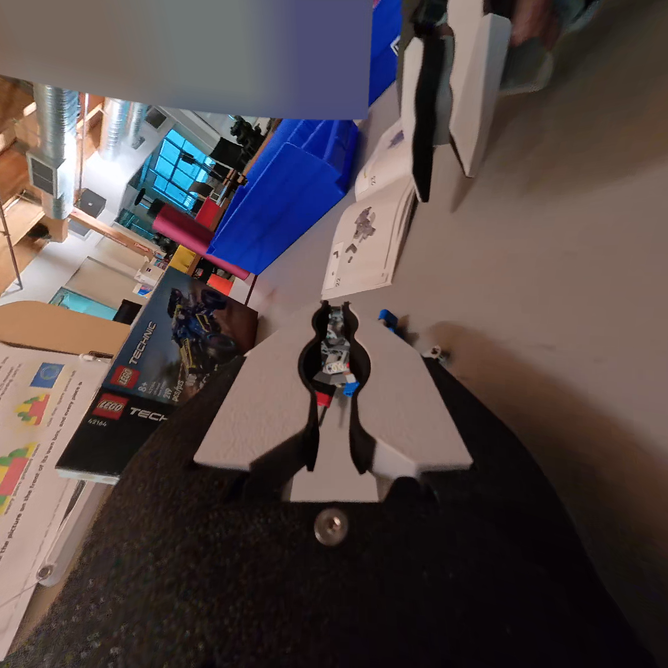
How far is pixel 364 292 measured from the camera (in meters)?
0.26

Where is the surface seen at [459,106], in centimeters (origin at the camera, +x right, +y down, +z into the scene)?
(6.6, -11.8, 14.6)

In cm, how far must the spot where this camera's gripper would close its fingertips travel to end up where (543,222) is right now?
12.4

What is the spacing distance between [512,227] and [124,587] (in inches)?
8.39

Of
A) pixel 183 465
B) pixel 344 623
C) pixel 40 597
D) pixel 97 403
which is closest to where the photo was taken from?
pixel 344 623

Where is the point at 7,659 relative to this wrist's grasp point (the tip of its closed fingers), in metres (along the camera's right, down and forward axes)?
(-0.292, 0.305, 0.098)

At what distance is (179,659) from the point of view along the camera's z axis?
0.04 meters

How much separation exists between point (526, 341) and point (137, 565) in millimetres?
157

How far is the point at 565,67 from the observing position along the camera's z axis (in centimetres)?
18.9

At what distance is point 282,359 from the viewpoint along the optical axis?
9.5 centimetres

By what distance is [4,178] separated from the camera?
4084 mm

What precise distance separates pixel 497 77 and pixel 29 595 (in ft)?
1.77

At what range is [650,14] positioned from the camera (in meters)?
0.16

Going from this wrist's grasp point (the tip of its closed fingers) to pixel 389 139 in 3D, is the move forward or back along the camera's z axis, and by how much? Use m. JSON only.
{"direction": "forward", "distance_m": 0.196}

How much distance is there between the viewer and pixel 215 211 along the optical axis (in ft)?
6.90

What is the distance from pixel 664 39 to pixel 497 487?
0.811 feet

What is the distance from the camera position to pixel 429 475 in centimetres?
6.2

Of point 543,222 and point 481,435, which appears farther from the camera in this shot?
point 543,222

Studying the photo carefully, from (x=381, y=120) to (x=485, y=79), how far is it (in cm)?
34.0

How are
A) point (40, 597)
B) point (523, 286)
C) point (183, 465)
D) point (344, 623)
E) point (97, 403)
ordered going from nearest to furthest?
point (344, 623) < point (183, 465) < point (523, 286) < point (97, 403) < point (40, 597)

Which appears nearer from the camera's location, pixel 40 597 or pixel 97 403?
pixel 97 403

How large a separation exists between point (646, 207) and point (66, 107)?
215.17 inches

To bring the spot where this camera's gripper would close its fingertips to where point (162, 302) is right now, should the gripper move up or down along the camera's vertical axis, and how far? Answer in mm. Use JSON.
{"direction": "up", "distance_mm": 25}

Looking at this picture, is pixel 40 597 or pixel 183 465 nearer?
pixel 183 465

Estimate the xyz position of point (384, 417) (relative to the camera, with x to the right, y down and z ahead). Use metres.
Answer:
(0.014, 0.022, 0.075)

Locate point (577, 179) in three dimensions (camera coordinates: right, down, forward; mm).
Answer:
(130, -82, 150)

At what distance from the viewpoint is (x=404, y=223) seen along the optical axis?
0.801 ft
